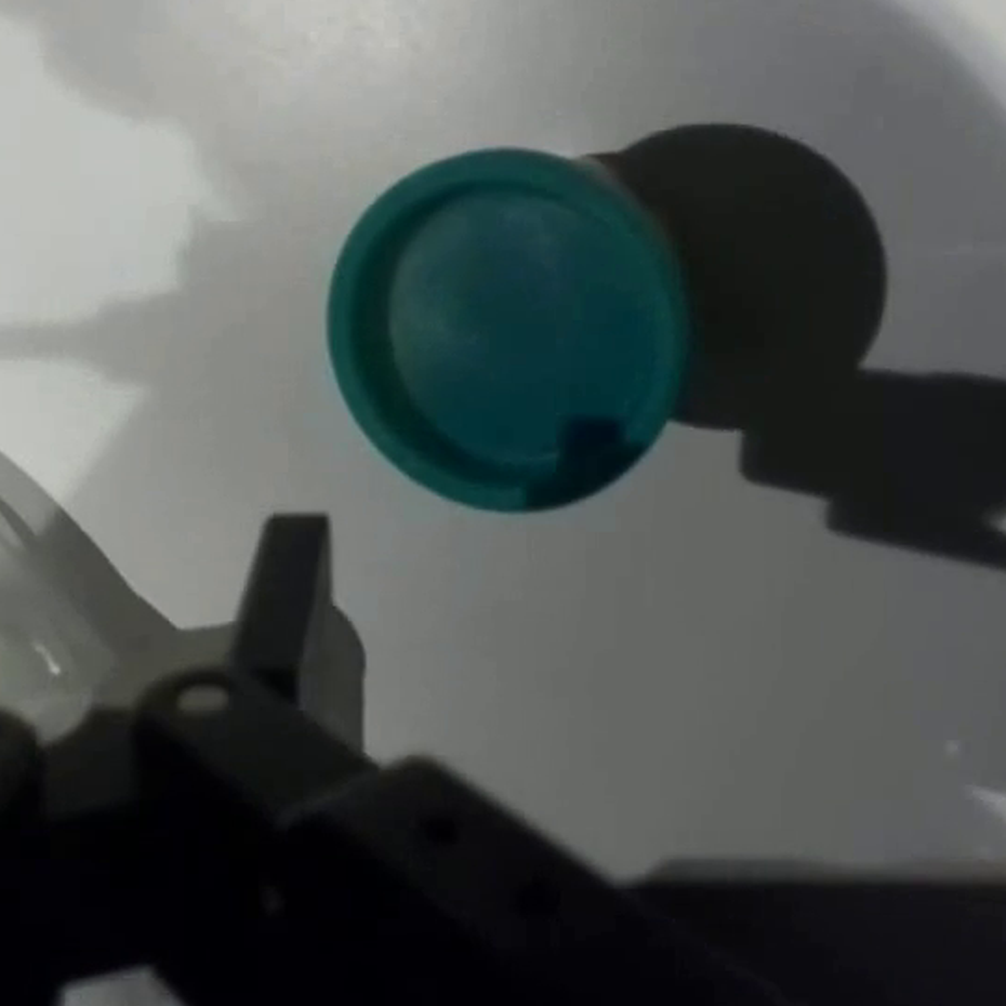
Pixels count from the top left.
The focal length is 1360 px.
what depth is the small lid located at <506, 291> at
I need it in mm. 187 millimetres
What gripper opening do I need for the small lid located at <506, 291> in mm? 50 millimetres
